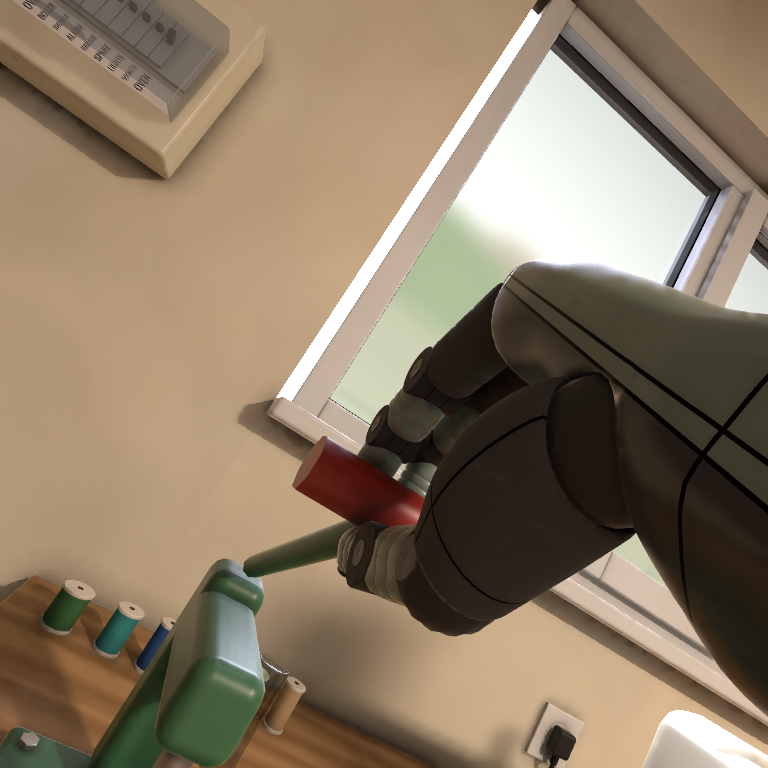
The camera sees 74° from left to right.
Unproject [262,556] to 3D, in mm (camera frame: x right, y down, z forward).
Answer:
(-81, 115, 338)

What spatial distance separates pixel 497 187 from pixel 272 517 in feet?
2.586

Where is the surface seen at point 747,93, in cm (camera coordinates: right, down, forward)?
(76.7, -61.3, 107.3)

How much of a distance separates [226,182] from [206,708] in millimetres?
678

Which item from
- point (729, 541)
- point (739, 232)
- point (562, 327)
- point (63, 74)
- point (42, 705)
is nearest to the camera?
point (729, 541)

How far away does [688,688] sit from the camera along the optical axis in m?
0.943

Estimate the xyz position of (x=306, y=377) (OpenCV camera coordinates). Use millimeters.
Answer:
(-130, -11, 855)

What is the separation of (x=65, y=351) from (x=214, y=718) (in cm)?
56.5

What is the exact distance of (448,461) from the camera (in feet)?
0.357

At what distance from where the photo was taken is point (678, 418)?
0.072 m

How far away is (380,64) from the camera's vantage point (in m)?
0.823

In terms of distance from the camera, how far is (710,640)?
0.068 meters

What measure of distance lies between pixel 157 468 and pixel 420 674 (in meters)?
0.505

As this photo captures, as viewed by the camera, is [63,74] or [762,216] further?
[762,216]

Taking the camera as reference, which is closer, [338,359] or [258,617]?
[258,617]

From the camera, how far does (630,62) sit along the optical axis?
1091 millimetres

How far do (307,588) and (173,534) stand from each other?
205 mm

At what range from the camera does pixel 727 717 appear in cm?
96.8

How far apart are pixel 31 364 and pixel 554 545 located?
74.3cm

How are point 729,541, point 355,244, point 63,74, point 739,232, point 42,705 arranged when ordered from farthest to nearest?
1. point 739,232
2. point 355,244
3. point 63,74
4. point 42,705
5. point 729,541

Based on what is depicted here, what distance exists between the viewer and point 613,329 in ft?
0.305

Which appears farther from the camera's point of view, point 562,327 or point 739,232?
point 739,232

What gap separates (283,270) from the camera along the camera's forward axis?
75.8 centimetres
